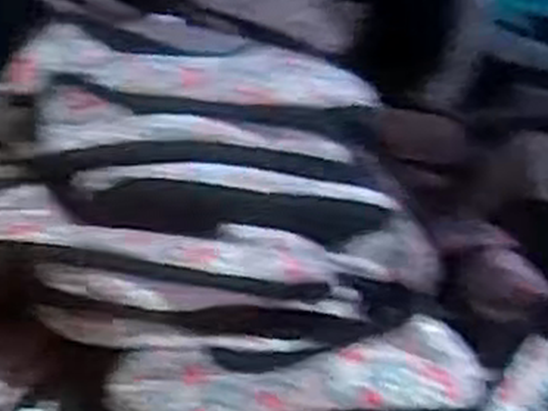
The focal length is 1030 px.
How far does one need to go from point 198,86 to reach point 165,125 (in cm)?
4.0

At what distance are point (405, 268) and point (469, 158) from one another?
211 millimetres

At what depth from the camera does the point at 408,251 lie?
96.2 centimetres

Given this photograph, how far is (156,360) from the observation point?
76.0 centimetres

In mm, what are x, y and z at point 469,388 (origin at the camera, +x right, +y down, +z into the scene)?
(137, 130, 747)

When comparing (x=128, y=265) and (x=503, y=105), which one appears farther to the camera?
(x=503, y=105)

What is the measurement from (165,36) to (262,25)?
3.89 inches

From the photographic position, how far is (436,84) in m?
1.206

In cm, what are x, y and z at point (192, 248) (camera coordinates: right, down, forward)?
(-5.7, 2.9, 71.0)

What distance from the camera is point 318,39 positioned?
3.535 ft

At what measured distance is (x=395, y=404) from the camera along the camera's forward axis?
0.727 metres

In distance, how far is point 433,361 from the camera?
733mm

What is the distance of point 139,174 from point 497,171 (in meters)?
0.511

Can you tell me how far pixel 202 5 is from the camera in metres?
1.047

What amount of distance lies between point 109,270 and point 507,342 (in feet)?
1.349

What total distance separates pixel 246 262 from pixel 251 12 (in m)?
0.409

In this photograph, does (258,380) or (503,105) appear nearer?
(258,380)

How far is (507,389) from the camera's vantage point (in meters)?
0.951

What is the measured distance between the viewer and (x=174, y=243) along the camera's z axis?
2.318ft

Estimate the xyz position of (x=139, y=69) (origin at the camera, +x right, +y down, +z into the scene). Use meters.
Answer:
(-0.098, -0.098, 0.748)
